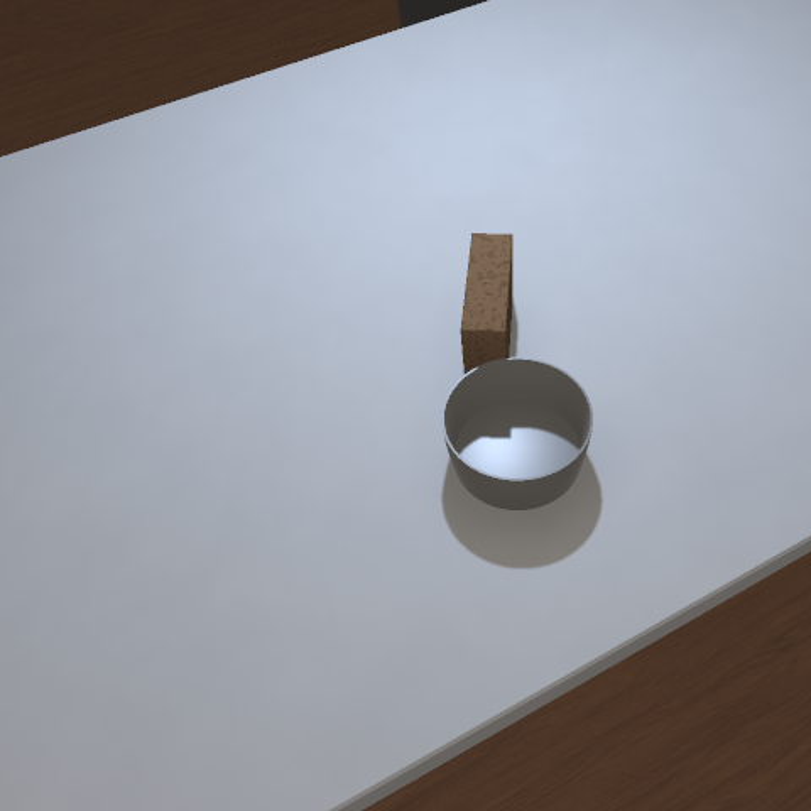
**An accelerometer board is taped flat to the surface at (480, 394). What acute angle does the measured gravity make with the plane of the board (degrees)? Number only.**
6

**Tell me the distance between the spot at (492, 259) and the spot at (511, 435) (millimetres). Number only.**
128

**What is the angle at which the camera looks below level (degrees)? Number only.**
53

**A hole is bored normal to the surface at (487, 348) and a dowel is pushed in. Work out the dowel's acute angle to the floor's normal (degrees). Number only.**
90

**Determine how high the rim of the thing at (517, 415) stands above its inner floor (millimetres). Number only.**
43

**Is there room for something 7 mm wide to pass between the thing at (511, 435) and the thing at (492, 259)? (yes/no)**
no

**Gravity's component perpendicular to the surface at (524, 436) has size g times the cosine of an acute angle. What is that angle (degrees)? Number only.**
0

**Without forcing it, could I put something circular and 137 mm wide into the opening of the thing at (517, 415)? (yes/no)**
no

